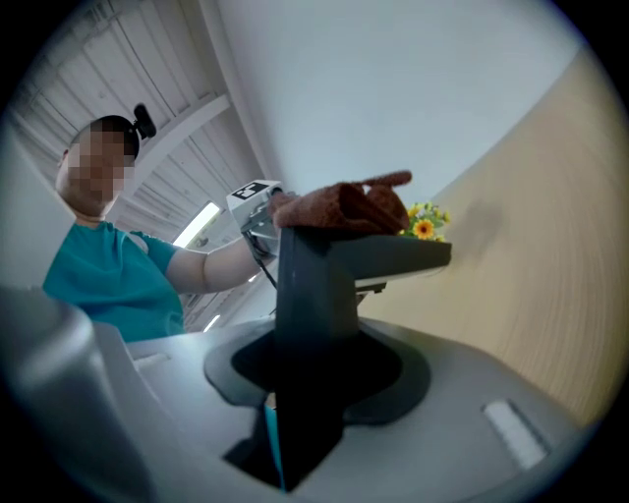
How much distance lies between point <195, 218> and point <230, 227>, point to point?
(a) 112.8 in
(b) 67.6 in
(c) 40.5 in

c

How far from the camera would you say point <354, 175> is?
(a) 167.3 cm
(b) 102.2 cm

b

